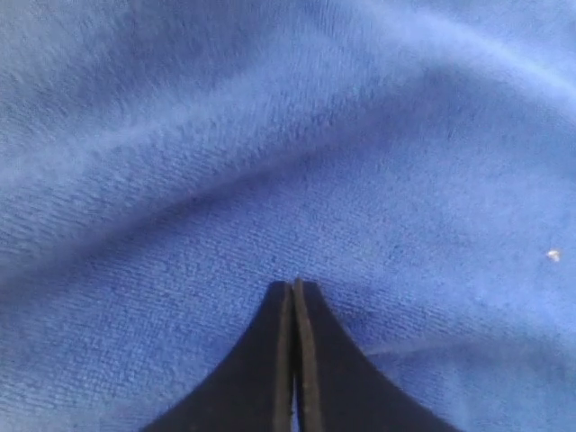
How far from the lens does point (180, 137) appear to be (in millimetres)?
120

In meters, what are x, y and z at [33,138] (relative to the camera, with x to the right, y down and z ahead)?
(-0.064, -0.015, 0.114)

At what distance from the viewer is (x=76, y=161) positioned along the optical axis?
0.11 m

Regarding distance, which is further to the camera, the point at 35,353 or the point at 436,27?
the point at 436,27

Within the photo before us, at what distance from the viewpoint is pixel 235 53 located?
0.13 meters

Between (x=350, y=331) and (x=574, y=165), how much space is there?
0.339 ft

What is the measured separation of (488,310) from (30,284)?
0.13 metres

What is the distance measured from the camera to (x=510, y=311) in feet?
0.46

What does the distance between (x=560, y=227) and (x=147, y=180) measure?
13.8 centimetres

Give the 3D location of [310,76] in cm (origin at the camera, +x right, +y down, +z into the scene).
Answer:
(0.7, -3.6, 13.4)

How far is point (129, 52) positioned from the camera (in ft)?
0.40

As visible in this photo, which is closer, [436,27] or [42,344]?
[42,344]

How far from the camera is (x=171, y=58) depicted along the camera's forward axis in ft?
0.41

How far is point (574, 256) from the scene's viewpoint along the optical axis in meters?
0.15

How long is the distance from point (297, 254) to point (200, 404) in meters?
0.07

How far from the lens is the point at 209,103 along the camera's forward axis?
0.413 ft
